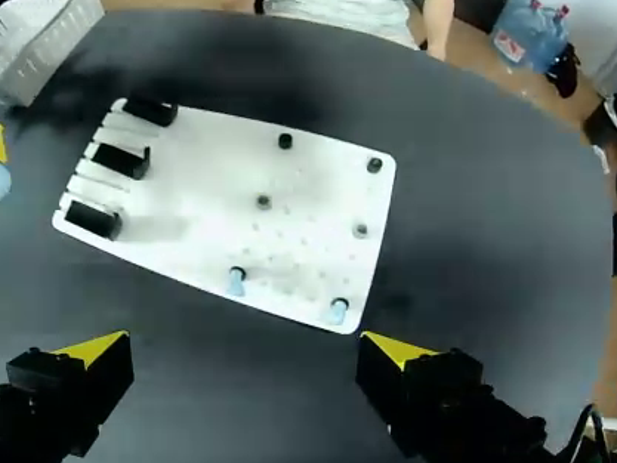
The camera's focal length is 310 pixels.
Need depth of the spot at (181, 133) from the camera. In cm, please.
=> 26.7 cm
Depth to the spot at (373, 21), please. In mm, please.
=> 657 mm
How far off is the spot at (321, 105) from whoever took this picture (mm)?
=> 293 mm
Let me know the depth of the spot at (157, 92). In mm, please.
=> 291 mm
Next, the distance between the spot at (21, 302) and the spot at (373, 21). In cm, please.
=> 88.7 cm
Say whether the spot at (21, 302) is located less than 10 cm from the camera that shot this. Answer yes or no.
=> no
